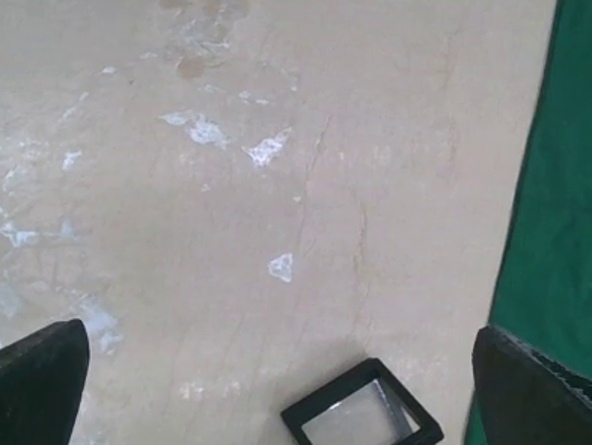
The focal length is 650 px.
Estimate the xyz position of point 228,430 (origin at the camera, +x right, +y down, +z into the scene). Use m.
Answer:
(-0.041, 0.126, 0.395)

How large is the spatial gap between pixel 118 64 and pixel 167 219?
89 mm

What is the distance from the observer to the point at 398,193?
40.9 centimetres

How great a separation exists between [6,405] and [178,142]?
0.270 metres

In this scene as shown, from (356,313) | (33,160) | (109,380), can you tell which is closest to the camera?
(33,160)

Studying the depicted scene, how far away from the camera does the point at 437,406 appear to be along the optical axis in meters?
0.435

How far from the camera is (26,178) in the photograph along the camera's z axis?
34.7 cm

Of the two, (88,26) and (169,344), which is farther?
(169,344)

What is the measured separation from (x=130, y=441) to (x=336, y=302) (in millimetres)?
147

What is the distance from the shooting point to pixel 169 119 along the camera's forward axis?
0.365 metres

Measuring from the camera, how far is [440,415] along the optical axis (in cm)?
43.6

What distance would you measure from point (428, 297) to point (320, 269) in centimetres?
7.8

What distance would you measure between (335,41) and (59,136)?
0.544 feet

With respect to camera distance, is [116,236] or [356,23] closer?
[116,236]

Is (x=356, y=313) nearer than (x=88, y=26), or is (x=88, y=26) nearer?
(x=88, y=26)

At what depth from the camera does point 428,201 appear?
41.5 centimetres

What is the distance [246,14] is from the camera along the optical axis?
370 millimetres

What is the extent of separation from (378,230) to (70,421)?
0.952 ft

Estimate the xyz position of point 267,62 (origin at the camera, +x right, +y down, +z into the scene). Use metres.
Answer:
(-0.016, -0.092, 0.377)

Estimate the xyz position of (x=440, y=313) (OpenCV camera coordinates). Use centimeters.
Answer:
(9.6, 6.0, 42.7)

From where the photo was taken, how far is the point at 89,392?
0.368 meters

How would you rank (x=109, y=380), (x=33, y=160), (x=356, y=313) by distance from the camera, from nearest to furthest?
(x=33, y=160) → (x=109, y=380) → (x=356, y=313)

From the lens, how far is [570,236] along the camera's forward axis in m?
0.448
